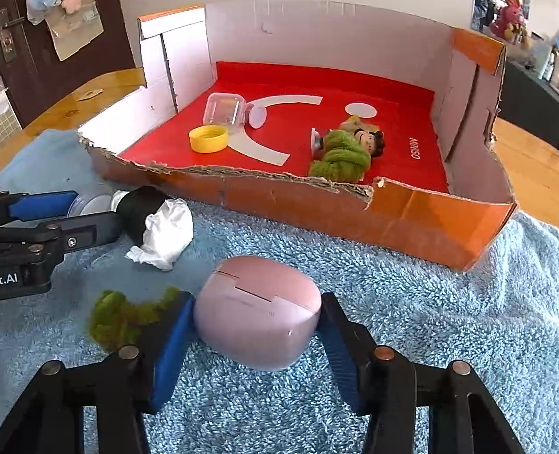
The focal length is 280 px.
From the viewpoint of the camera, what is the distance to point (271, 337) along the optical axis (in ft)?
0.31

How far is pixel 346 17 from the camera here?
8.53 inches

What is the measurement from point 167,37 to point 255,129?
0.14 meters

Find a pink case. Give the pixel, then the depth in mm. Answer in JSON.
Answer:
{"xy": [259, 326], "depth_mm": 95}

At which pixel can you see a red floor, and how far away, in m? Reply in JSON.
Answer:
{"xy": [399, 167], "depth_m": 0.188}

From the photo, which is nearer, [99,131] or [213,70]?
[99,131]

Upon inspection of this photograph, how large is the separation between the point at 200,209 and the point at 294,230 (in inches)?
2.31

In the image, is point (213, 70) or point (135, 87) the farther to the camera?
point (135, 87)

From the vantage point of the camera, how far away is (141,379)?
60mm

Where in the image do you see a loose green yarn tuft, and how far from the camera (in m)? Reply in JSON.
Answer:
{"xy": [118, 317], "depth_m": 0.106}

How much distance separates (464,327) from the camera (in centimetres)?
10.9

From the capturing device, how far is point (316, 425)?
90 mm

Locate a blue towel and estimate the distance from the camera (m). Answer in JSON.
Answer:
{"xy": [457, 310], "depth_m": 0.117}

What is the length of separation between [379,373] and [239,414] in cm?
6.3

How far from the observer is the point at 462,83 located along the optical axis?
17.4 centimetres

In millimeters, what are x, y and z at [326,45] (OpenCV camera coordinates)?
(55, -193, 247)

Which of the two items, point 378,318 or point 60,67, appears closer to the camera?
point 378,318

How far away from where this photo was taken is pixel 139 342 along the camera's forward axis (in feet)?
0.24

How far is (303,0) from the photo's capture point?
21.7cm

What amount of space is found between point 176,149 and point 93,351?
6.40 inches

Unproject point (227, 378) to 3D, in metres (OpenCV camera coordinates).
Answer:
(-0.021, 0.064, 0.103)
